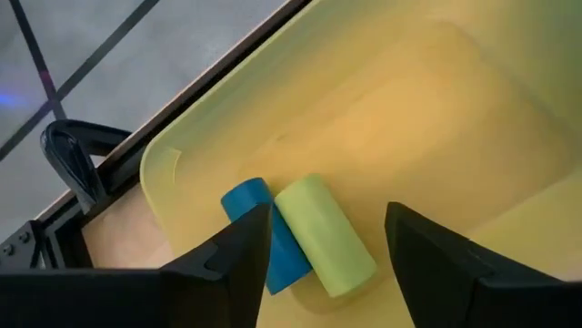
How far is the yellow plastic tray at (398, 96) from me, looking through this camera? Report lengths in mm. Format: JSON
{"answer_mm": 170}

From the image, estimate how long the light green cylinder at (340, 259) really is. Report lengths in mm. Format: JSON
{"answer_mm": 60}

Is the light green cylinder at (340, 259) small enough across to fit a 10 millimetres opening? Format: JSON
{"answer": false}

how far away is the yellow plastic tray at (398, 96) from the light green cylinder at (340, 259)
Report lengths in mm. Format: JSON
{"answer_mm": 98}

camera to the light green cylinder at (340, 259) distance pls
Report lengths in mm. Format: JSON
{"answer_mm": 144}

